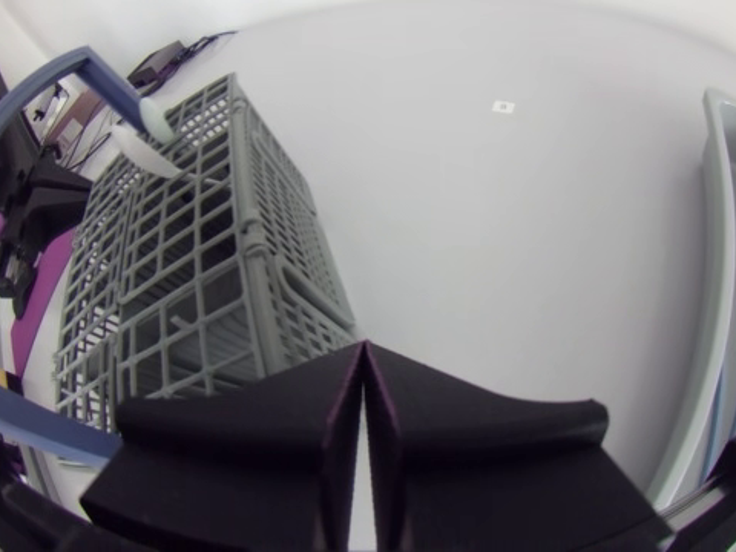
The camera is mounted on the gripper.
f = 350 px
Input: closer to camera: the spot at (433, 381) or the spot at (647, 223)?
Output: the spot at (433, 381)
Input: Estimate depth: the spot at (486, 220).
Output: 217 mm
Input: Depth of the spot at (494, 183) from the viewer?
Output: 227 mm
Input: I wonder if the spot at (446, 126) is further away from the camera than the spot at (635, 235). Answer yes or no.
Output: yes
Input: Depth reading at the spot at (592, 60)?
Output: 246 mm
